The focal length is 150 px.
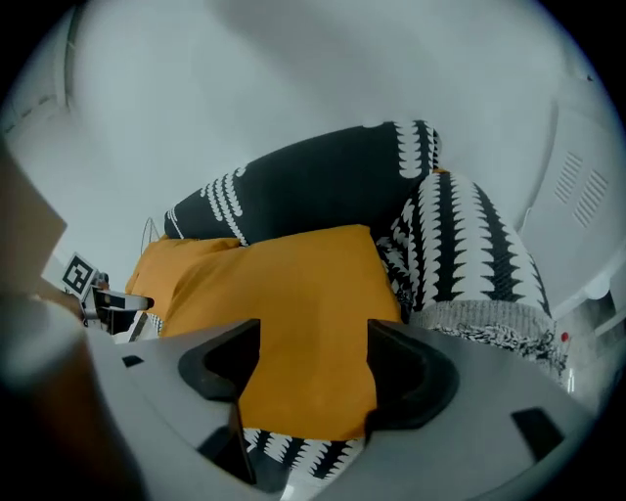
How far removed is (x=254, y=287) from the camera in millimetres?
254

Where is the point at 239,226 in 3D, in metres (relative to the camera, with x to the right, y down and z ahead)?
(-0.275, -0.077, 0.548)

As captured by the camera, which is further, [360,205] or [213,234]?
[213,234]

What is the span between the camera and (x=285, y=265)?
0.886ft

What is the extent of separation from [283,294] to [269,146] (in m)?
0.416

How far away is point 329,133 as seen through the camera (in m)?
0.314

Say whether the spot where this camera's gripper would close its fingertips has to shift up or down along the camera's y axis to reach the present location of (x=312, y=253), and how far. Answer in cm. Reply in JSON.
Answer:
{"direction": "up", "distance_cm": 3.9}

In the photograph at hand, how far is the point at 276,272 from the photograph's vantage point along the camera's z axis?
26.4 centimetres

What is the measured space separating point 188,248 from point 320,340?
0.582m

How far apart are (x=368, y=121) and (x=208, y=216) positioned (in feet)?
2.295

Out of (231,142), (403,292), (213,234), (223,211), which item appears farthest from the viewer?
(213,234)

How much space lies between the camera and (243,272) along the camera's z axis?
28.5cm

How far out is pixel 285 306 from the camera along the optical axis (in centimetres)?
21.4

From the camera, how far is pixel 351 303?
195mm

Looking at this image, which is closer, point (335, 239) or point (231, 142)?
point (335, 239)

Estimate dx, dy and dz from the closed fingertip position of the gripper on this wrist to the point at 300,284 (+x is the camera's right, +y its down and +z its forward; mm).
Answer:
(-7, 9, 128)

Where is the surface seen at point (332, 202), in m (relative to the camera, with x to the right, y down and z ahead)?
(0.058, -0.112, 0.364)

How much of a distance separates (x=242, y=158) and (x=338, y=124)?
0.333 metres

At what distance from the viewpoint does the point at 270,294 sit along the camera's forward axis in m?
0.237

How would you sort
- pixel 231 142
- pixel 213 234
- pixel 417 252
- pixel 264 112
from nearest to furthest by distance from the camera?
pixel 417 252
pixel 264 112
pixel 231 142
pixel 213 234

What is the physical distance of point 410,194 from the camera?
10.77 inches

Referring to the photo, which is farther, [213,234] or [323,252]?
[213,234]

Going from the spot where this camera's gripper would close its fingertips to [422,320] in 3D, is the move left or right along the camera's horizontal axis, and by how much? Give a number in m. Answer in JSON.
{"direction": "right", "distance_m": 0.161}

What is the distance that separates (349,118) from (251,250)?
392 mm

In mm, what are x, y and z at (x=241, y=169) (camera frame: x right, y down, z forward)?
(-223, -251, 431)

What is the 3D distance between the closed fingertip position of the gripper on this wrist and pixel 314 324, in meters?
0.095

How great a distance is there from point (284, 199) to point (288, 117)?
0.735 ft
